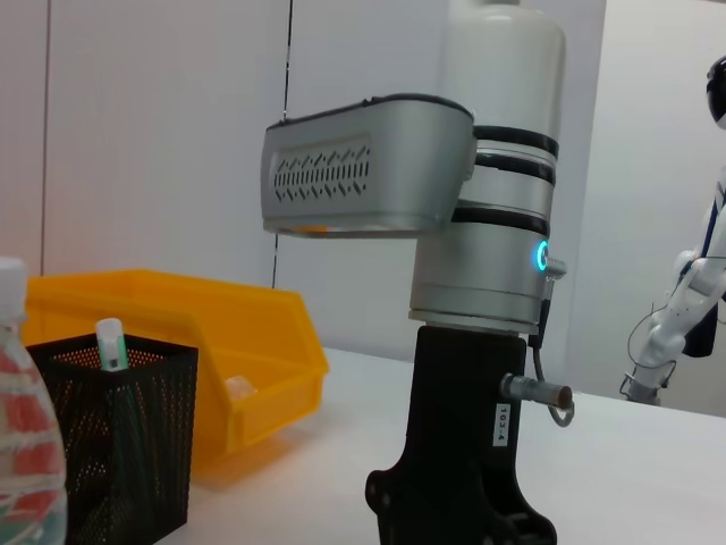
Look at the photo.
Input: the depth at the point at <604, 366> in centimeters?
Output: 245.2
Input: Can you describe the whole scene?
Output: A robot arm with a glowing blue ring and a black gripper hangs over a white surface. On the left are a yellow plastic bin, a black mesh holder with a white-capped item in it, and part of a clear bottle with a white cap. Pale panels stand behind them, and part of another white robot arm is visible at the right.
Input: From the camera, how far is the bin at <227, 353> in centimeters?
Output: 61.4
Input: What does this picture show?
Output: It shows a silver and white robot arm with a black gripper over a white surface, with a yellow bin, a black mesh holder and part of a clear bottle to the left.
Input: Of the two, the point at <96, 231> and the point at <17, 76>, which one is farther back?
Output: point at <96, 231>
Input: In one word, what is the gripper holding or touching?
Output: Nothing
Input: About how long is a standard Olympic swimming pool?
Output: A standard Olympic swimming pool is 50 metres long.
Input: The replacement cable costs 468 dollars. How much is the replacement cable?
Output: 468 dollars
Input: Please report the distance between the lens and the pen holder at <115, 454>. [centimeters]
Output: 35.4
